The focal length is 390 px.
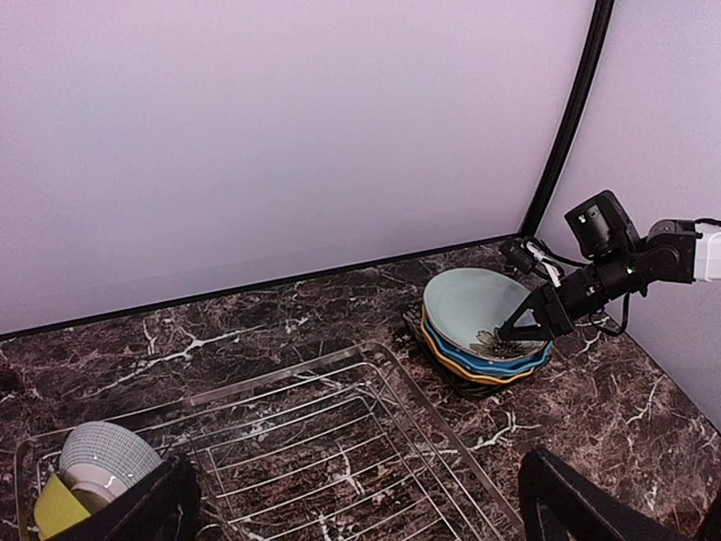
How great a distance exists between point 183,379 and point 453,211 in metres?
0.589

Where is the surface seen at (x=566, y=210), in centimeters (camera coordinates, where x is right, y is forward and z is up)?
(51.6, 82.4, 14.8)

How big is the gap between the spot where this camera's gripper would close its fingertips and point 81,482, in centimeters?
28.1

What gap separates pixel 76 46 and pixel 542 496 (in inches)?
20.97

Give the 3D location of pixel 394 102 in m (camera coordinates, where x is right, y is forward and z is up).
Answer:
(0.067, 0.555, 0.261)

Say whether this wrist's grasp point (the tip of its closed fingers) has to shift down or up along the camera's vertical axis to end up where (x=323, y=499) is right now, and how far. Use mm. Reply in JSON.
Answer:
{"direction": "down", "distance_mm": 192}

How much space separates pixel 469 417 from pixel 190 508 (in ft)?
1.493

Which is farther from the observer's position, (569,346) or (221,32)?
(569,346)

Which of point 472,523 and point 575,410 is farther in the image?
point 575,410

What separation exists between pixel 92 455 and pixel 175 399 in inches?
7.63

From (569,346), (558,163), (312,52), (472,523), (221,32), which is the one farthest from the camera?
(558,163)

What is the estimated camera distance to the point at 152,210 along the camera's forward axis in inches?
19.10

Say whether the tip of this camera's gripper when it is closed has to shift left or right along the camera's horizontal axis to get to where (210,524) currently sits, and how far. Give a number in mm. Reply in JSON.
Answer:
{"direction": "left", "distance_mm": 149}

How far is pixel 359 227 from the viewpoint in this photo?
67.8 cm

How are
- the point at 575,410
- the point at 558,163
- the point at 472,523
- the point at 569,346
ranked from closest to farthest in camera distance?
the point at 472,523, the point at 575,410, the point at 569,346, the point at 558,163

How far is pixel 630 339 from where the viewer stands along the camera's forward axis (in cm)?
63.3

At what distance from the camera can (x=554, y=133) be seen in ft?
2.504

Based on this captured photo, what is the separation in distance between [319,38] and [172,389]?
0.493m

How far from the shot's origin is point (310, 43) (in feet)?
1.457

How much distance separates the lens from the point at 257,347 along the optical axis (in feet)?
1.712

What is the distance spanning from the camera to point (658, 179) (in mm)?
592

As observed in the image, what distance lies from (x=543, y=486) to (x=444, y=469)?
0.385m

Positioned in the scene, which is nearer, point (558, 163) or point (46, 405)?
point (46, 405)

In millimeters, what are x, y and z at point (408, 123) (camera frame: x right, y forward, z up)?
(92, 589, 239)

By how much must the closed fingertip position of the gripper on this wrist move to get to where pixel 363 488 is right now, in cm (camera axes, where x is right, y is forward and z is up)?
(1.1, 29.0, -18.5)

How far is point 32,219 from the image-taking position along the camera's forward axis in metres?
0.397

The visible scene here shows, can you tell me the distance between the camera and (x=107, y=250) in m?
0.485
